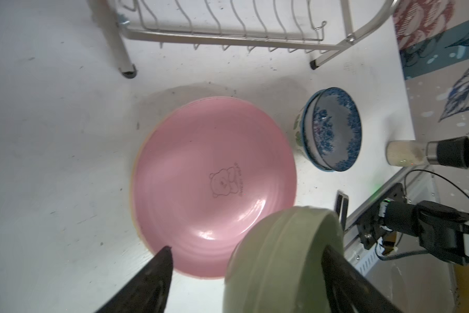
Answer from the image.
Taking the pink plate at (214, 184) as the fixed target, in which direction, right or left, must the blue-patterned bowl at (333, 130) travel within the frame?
Left

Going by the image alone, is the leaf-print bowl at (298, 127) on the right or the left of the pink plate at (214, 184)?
Right

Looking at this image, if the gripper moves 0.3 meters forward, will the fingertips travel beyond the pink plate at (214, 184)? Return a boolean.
True

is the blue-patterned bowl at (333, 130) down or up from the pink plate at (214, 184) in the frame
Up

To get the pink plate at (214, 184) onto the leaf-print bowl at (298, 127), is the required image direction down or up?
Up

